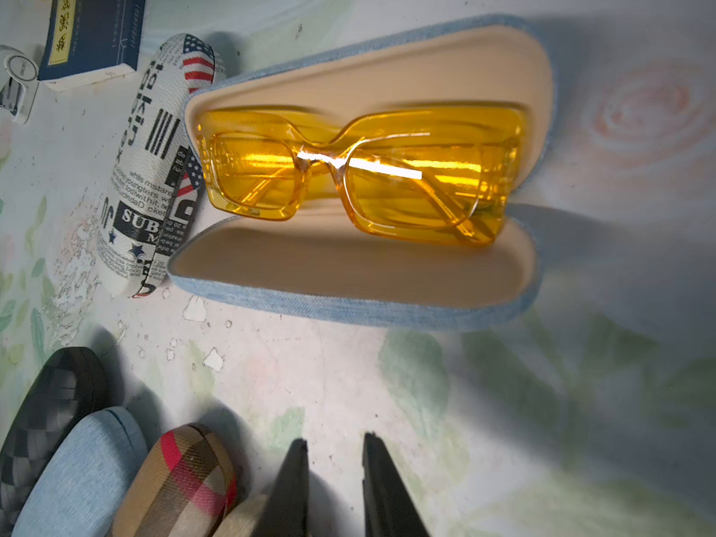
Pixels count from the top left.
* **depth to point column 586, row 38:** 133 mm
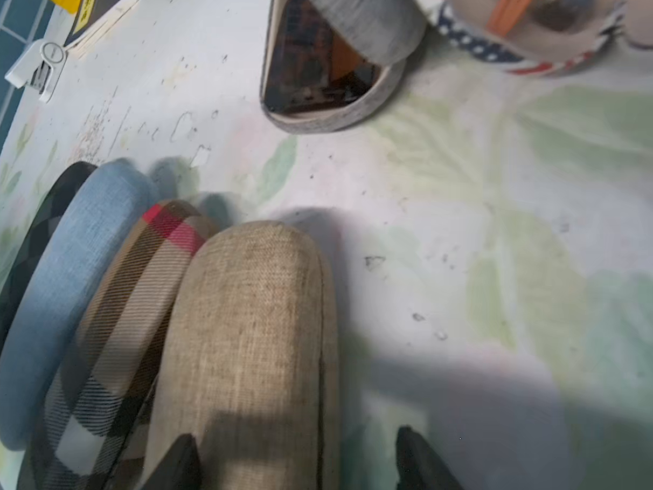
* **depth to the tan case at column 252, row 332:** 103 mm
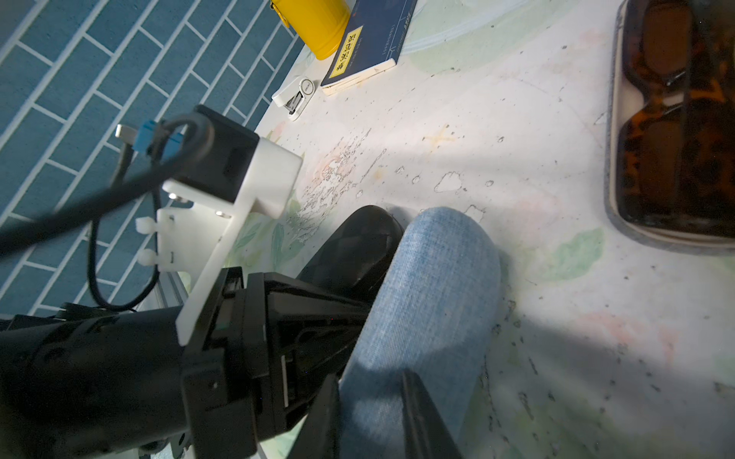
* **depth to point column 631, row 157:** 124 mm
